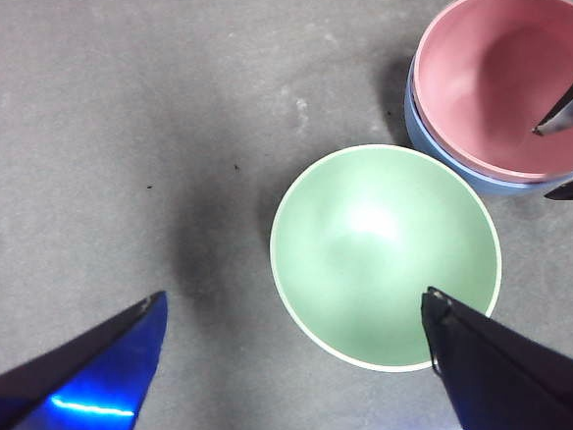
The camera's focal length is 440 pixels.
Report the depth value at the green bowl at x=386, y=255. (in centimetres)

~36.0 cm

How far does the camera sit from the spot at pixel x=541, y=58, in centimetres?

~36.7 cm

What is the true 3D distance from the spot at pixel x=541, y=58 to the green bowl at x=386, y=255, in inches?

~8.2 in

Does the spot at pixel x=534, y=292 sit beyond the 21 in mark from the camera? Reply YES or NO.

NO

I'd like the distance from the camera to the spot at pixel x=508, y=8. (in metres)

~0.344 m

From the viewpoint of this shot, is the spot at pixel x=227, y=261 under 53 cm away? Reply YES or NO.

YES

